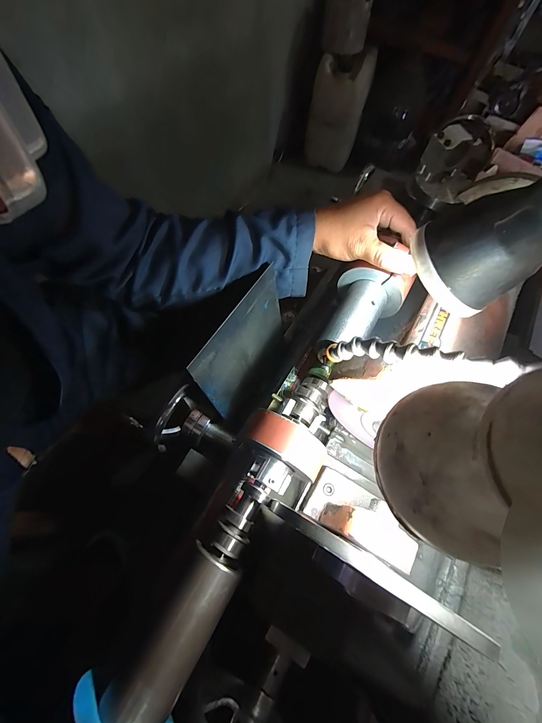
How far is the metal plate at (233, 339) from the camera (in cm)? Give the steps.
Endpoints: (274, 276), (192, 379)
Physical size ≈ 17.6 cm
Size in pixels = √((274 − 192)² + (379 − 276)²) = 132 px
Focal length ≈ 300 px
Depth = focal length × physical size / size in pixels = 300 × 17.6 / 132 = 40.0 cm
